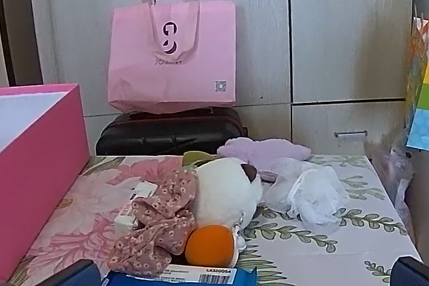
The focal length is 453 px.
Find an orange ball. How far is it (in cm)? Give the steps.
Location: (210, 244)
Endpoints: (186, 244), (234, 246)
Apparent size = sqrt((234 - 186)**2 + (246 - 244)**2) = 48 px
Actual size ~ 4.0 cm
Distance = focal length * actual size / apparent size = 453 * 4.0 / 48 = 37.8 cm
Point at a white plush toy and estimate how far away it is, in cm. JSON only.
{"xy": [228, 195], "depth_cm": 40.1}
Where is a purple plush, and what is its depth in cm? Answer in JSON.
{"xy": [268, 151], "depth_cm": 54.8}
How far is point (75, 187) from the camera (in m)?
0.535
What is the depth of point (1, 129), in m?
0.591
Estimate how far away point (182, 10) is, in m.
1.061
